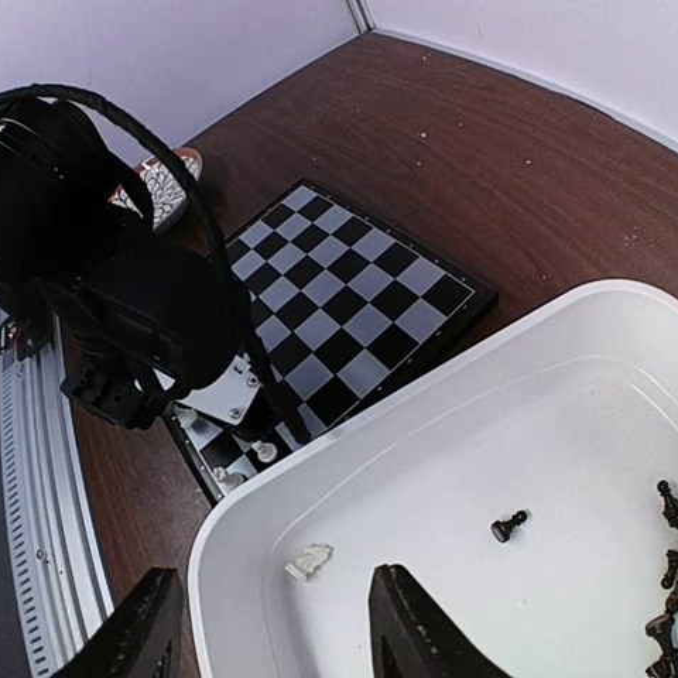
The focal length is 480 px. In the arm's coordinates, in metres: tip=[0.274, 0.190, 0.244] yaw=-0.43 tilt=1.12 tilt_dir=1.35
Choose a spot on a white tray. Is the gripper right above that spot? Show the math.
White tray: pixel (276, 523)
Spot straight below the gripper: (418, 622)
Gap right in the picture ≈ -0.084 m
Gap up in the picture ≈ 0.075 m
Picture right, in the arm's axes = (cos(yaw), sin(yaw)) = (cos(-0.43), sin(-0.43)) = (0.909, -0.417)
Picture up, in the arm's axes = (-sin(yaw), cos(yaw)) = (0.417, 0.909)
Move = gap right × picture right + gap up × picture up = -0.084 × (0.909, -0.417) + 0.075 × (0.417, 0.909) = (-0.045, 0.103) m
Target = tip + move = (0.274, 0.190) + (-0.045, 0.103) = (0.229, 0.293) m
Distance to move = √((-0.045)² + 0.103²) = 0.112 m
Lined up (within 0.02 m)? 0.112 ≥ 0.02, so no
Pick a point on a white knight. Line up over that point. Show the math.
White knight: pixel (307, 562)
Spot straight below the gripper: (418, 622)
Gap right in the picture ≈ -0.072 m
Gap up in the picture ≈ 0.051 m
Picture right, in the arm's axes = (cos(yaw), sin(yaw)) = (cos(-0.43), sin(-0.43)) = (0.909, -0.417)
Picture up, in the arm's axes = (-sin(yaw), cos(yaw)) = (0.417, 0.909)
Move = gap right × picture right + gap up × picture up = -0.072 × (0.909, -0.417) + 0.051 × (0.417, 0.909) = (-0.044, 0.076) m
Target = tip + move = (0.274, 0.190) + (-0.044, 0.076) = (0.230, 0.266) m
Distance to move = √((-0.044)² + 0.076²) = 0.088 m
Lined up before moving (within 0.02 m)? 0.088 ≥ 0.02, so no
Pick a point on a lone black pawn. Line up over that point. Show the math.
Lone black pawn: pixel (507, 526)
Spot straight below the gripper: (418, 622)
Gap right in the picture ≈ 0.065 m
Gap up in the picture ≈ 0.052 m
Picture right, in the arm's axes = (cos(yaw), sin(yaw)) = (cos(-0.43), sin(-0.43)) = (0.909, -0.417)
Picture up, in the arm's axes = (-sin(yaw), cos(yaw)) = (0.417, 0.909)
Move = gap right × picture right + gap up × picture up = 0.065 × (0.909, -0.417) + 0.052 × (0.417, 0.909) = (0.081, 0.020) m
Target = tip + move = (0.274, 0.190) + (0.081, 0.020) = (0.355, 0.210) m
Distance to move = √(0.081² + 0.020²) = 0.083 m
Lined up before moving (within 0.02 m)? 0.083 ≥ 0.02, so no
